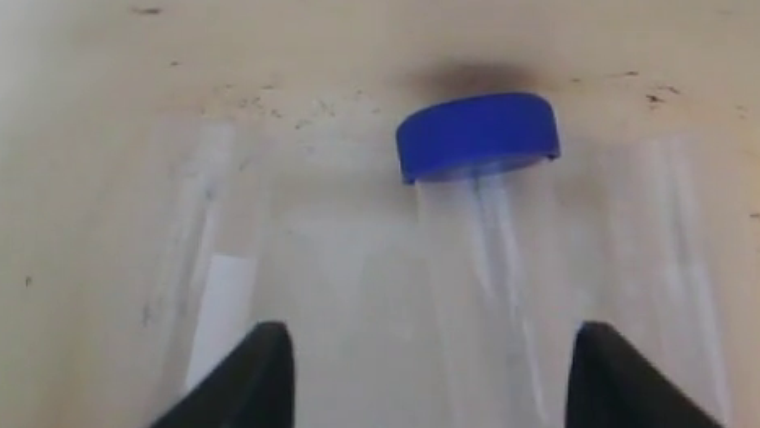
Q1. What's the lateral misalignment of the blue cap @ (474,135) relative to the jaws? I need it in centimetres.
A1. Something like 0.9 cm to the right.

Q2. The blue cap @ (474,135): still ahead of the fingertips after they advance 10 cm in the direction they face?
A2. no

